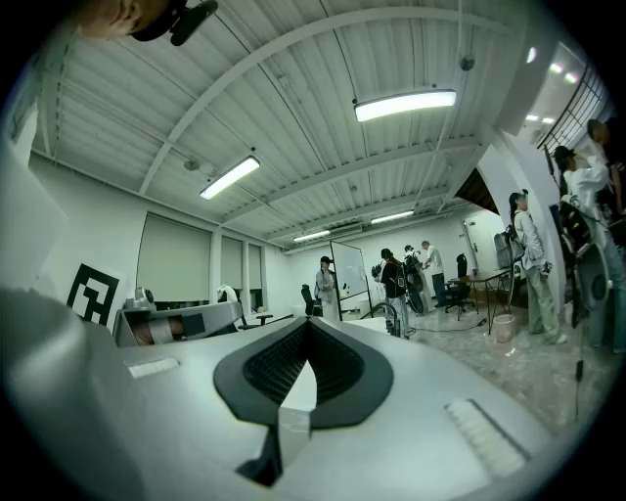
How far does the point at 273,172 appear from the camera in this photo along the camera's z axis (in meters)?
2.194

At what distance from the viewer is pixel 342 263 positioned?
87.48 inches

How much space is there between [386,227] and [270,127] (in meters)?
4.144

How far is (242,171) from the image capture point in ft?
5.389

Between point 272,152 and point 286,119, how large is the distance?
1.700 ft

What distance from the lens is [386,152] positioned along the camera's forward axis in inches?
76.35

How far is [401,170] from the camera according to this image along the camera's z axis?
93.63 inches

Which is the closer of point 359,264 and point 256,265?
point 359,264

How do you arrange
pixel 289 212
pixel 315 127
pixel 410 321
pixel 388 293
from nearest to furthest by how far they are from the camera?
pixel 315 127 < pixel 388 293 < pixel 410 321 < pixel 289 212

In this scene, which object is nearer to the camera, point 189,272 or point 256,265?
point 189,272

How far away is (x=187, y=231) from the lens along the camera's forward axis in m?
2.714

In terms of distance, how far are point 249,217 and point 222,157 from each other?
187.5 centimetres

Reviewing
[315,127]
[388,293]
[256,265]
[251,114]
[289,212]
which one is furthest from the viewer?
[256,265]

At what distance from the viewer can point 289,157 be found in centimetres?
194.8

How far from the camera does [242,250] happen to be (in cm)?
400.1

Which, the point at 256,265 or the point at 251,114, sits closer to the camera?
the point at 251,114

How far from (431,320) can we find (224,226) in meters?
5.042

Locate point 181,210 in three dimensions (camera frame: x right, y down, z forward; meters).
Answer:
(-2.567, -0.693, 2.323)

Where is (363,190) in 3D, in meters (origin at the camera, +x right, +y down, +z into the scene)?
(1.114, -1.193, 2.961)

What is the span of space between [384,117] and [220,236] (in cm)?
394.8

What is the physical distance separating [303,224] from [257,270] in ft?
6.747

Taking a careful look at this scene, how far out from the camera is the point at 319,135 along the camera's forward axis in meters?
1.650

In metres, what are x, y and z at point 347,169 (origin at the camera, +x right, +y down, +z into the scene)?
(0.572, -1.200, 2.142)
